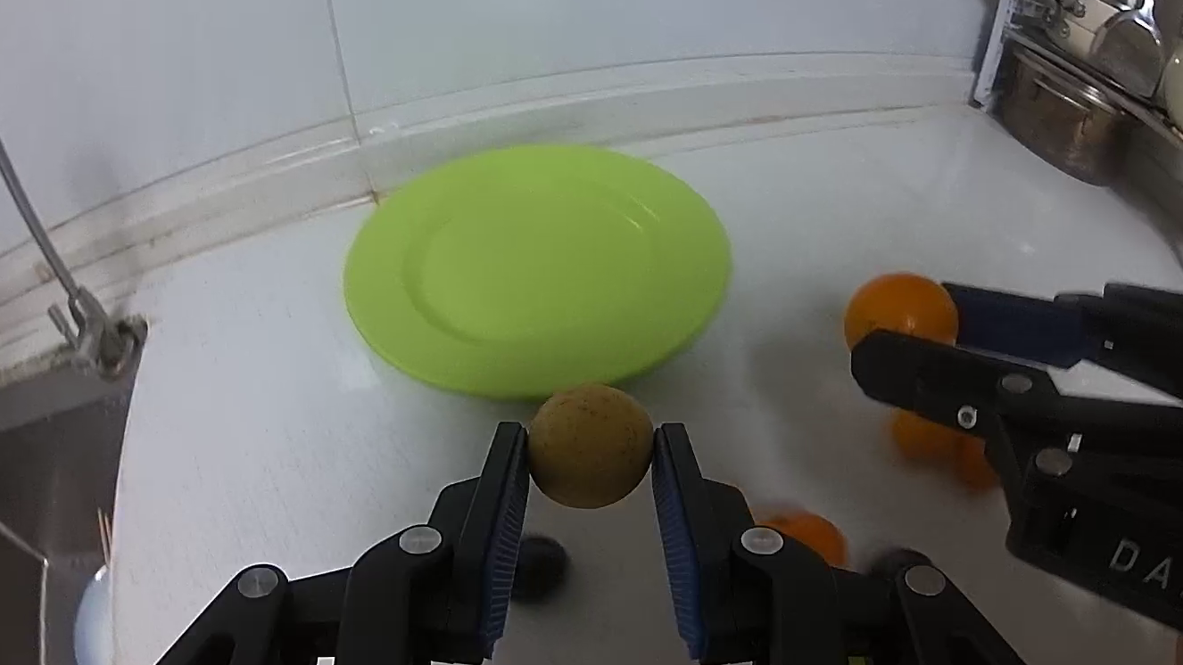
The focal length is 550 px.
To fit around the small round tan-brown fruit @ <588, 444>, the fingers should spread 2.5 cm.
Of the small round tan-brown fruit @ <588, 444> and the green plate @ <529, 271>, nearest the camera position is the small round tan-brown fruit.
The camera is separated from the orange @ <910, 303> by 14.1 cm.
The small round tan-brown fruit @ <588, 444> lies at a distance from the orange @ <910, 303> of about 10.5 cm.
